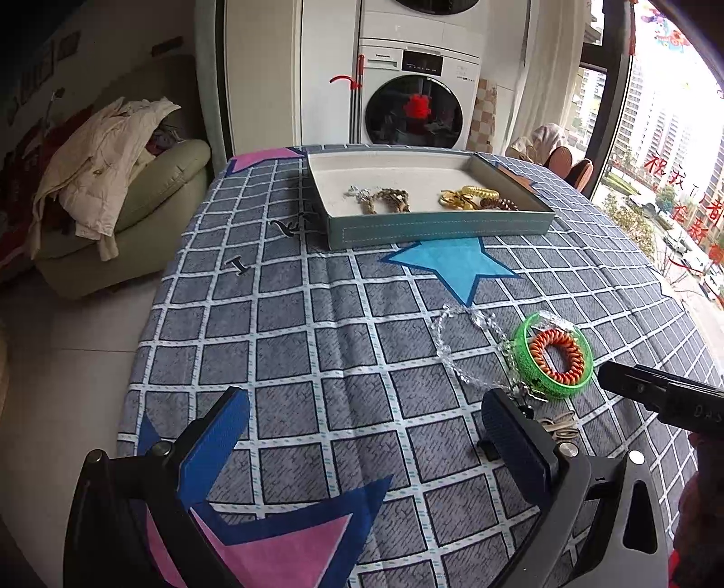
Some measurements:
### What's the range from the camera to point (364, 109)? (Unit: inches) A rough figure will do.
42 in.

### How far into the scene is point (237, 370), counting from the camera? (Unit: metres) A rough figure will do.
0.17 m.

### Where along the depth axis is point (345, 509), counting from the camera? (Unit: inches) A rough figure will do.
5 in.

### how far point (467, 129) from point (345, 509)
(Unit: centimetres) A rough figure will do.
159 cm.

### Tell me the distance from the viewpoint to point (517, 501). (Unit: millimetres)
115 mm.

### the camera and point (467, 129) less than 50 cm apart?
No.

